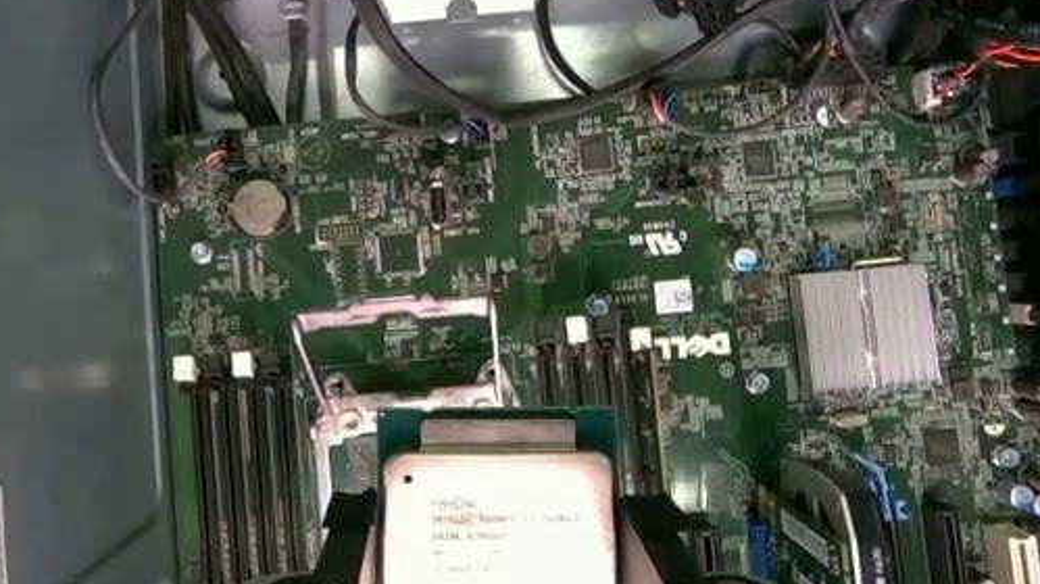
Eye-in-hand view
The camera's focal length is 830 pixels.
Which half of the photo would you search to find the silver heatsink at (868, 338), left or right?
right
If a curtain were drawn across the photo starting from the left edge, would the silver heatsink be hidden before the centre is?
no
